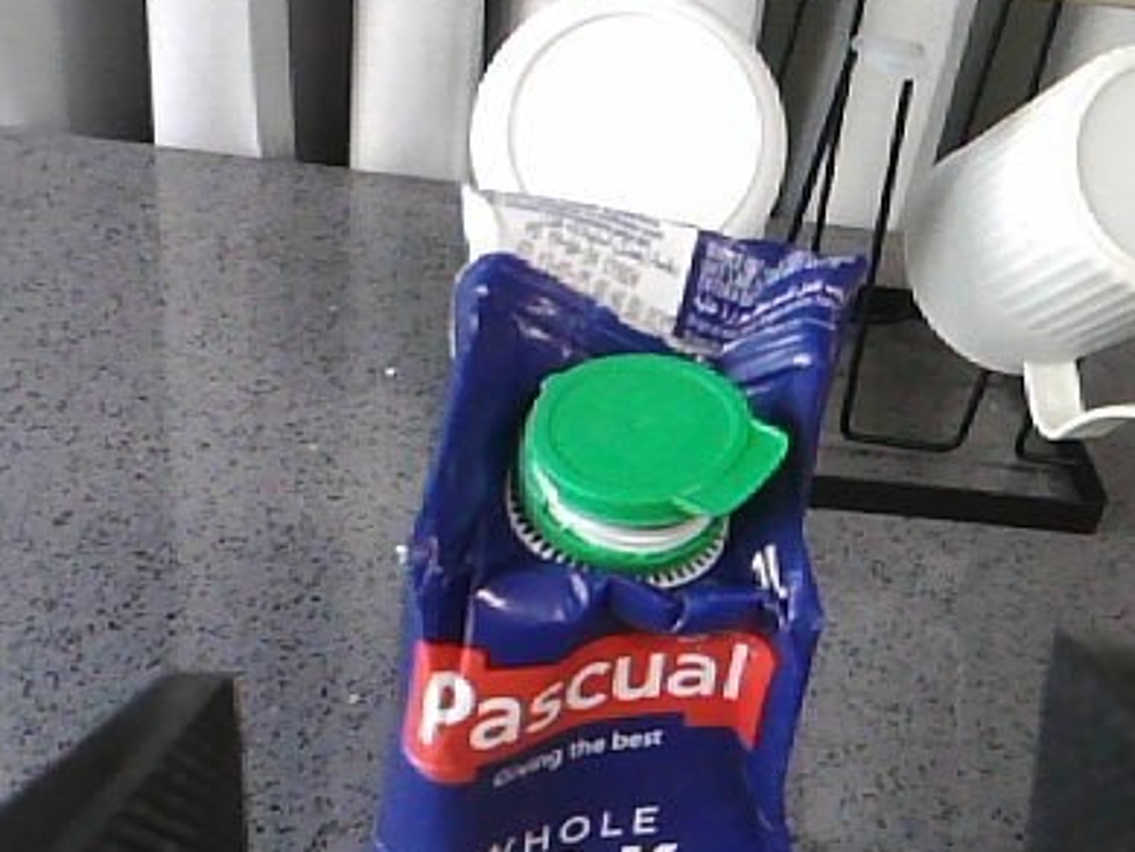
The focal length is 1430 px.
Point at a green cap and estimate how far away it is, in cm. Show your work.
Pixel: (649, 447)
Edges: (544, 383), (723, 529)
Size in pixels = √((723 − 544)² + (529 − 383)²) = 231 px
Real size ≈ 3.1 cm
Depth = focal length × real size ÷ size in pixels = 1430 × 3.1 ÷ 231 = 19.2 cm
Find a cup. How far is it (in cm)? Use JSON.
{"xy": [1127, 199], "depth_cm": 39.2}
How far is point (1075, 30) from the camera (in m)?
0.542
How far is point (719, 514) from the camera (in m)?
0.192
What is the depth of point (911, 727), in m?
0.410
